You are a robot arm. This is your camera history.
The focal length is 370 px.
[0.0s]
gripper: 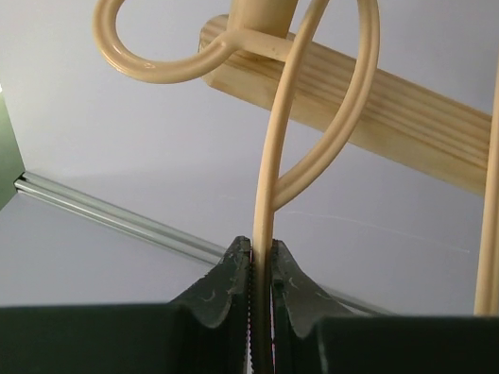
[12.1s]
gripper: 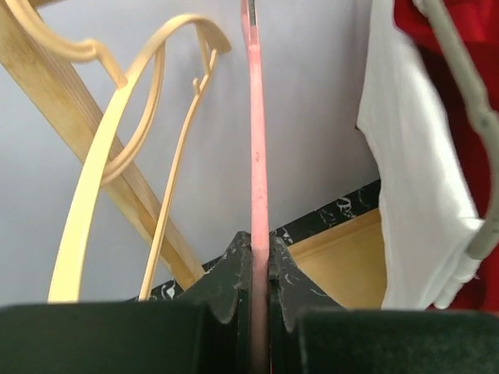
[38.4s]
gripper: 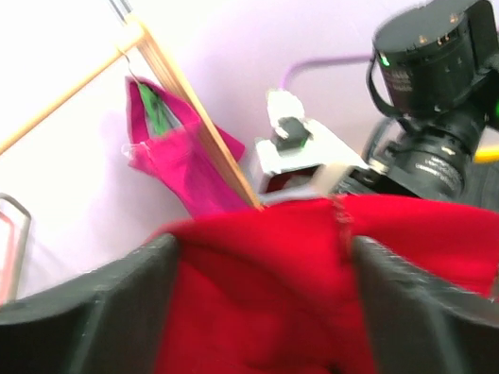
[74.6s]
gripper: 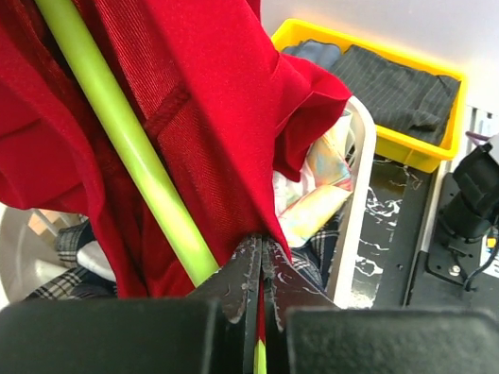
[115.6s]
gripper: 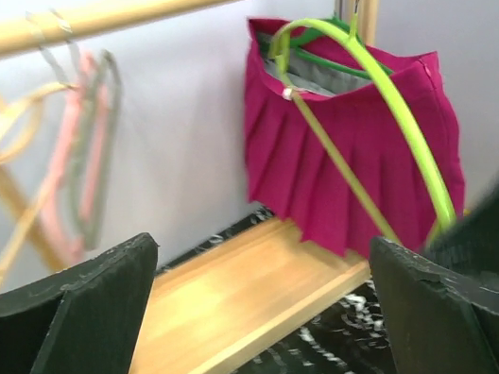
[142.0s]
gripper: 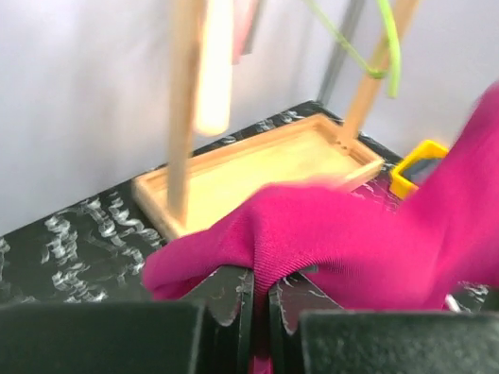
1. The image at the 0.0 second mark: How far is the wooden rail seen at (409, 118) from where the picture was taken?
0.172 meters
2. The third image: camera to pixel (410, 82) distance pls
0.231 meters
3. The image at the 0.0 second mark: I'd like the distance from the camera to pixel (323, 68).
0.180 meters
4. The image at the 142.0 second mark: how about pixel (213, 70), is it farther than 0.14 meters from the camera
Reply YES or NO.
YES
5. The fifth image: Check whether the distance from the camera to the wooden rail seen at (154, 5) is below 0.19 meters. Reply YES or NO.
NO
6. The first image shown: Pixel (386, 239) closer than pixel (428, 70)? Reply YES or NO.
NO
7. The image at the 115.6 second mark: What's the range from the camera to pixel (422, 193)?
0.540 meters
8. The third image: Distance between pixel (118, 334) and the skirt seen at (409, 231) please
0.125 meters
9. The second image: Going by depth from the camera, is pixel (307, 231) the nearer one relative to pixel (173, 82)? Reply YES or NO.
NO
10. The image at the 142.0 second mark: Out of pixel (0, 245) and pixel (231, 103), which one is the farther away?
pixel (231, 103)
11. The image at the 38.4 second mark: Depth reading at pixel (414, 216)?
0.157 meters
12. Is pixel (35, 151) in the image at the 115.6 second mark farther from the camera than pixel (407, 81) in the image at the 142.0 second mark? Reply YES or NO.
NO
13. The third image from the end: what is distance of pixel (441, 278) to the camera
0.481 meters
